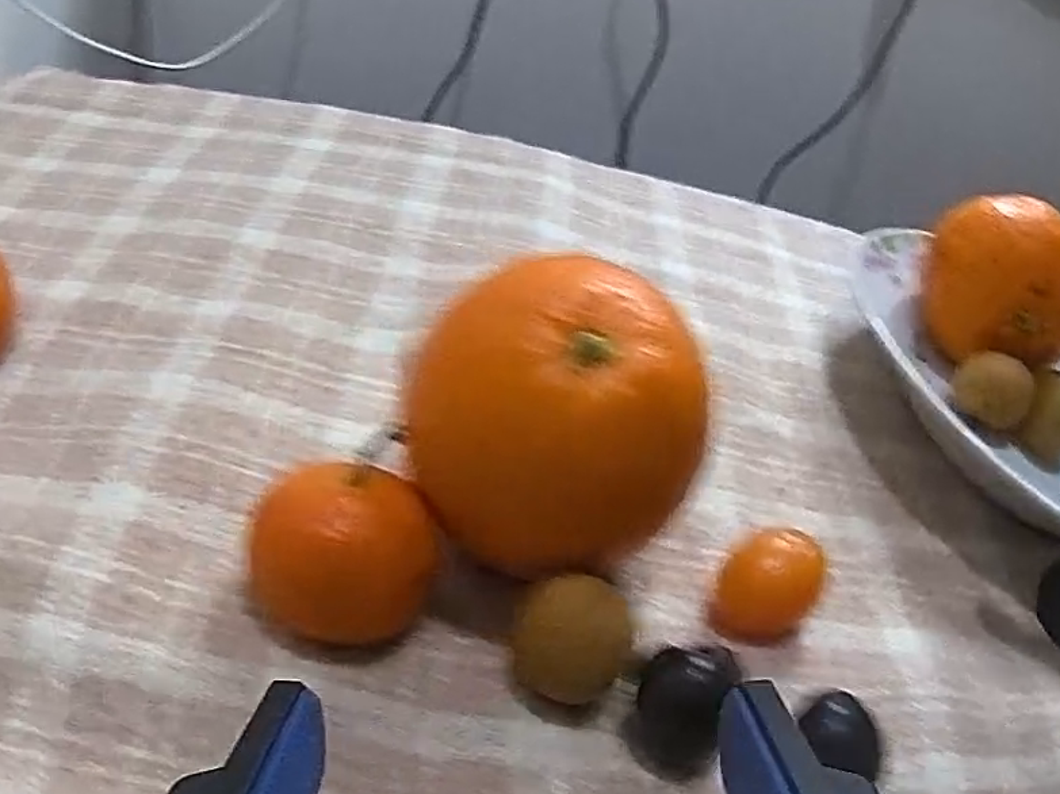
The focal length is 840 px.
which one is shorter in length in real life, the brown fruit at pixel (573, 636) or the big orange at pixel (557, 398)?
The brown fruit.
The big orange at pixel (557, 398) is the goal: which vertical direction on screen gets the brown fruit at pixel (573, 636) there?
Up.
